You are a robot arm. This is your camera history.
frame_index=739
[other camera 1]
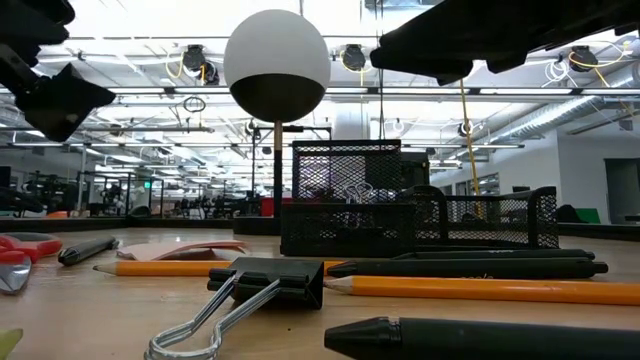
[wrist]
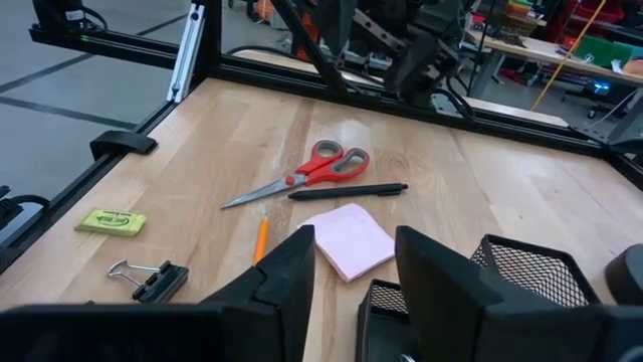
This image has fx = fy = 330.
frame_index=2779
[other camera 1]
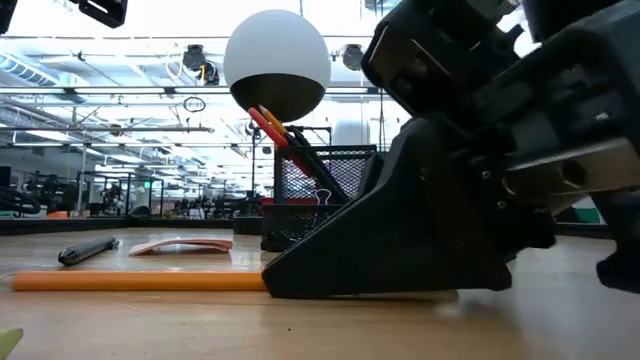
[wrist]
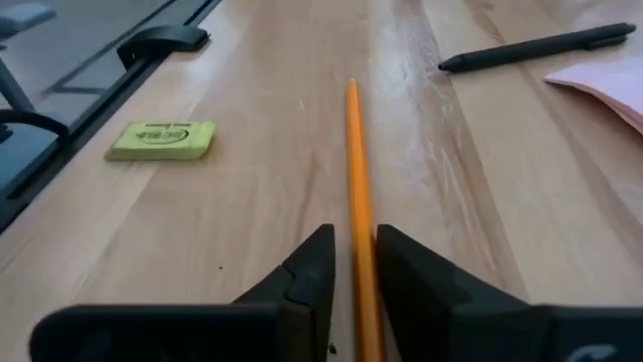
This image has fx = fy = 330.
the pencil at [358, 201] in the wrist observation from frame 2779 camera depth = 11.9 cm
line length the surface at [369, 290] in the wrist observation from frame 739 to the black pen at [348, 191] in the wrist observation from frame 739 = 14.4 cm
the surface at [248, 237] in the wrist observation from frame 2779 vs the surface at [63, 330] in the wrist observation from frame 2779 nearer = the surface at [63, 330] in the wrist observation from frame 2779
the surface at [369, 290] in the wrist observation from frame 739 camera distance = 22.6 cm
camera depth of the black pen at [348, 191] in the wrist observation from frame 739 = 35.4 cm
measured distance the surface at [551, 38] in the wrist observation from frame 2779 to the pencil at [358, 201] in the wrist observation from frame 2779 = 16.9 cm
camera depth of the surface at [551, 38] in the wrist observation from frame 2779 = 19.1 cm
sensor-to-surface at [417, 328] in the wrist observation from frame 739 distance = 8.6 cm
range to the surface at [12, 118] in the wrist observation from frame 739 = 164.3 cm
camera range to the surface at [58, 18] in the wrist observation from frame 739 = 50.0 cm
